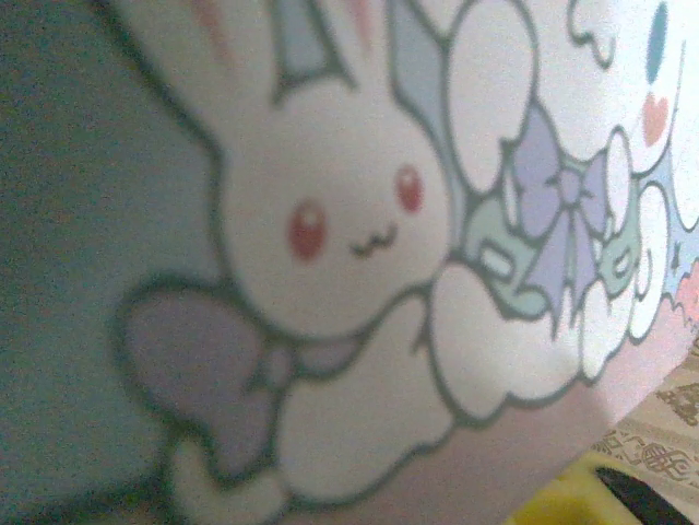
1. Quick check: how far is the spot at pixel 668,388 from the spot at pixel 666,427?
A. 2.8 cm
B. 4.3 cm
B. 4.3 cm
2. Tell me how far into the scene the spot at pixel 668,388 sits, measured from the camera.
A. 90.2 cm
B. 49.4 cm
B. 49.4 cm
3. Distance of the spot at pixel 666,427 from the lens?
A. 23.4 cm
B. 48.5 cm
C. 100.4 cm
B. 48.5 cm
4. The spot at pixel 654,396 closer than 87 cm to the lens?
A. Yes
B. No
A. Yes
